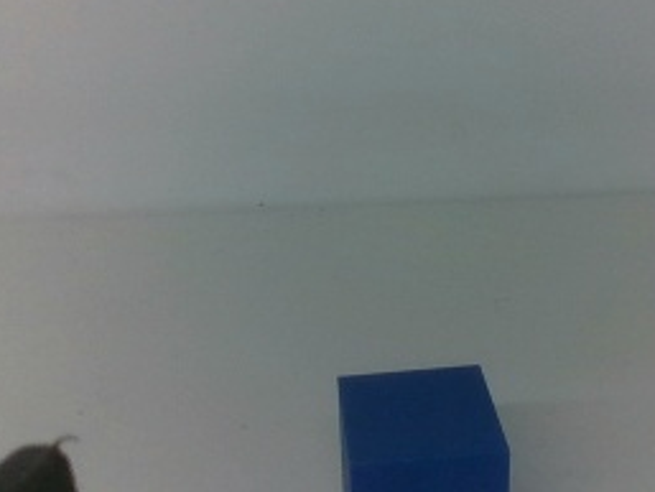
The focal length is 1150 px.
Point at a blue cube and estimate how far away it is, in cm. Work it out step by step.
Position in the image: (424, 437)
Opposite edges: (345, 484), (508, 470)
Size in the image = sqrt((508 - 345)**2 + (484 - 470)**2) = 164 px
Physical size ~ 5.0 cm
Distance = focal length * physical size / size in the image = 1150 * 5.0 / 164 = 35.1 cm
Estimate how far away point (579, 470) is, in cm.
42.7
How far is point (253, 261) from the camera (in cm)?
58.4
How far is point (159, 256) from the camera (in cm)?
59.3
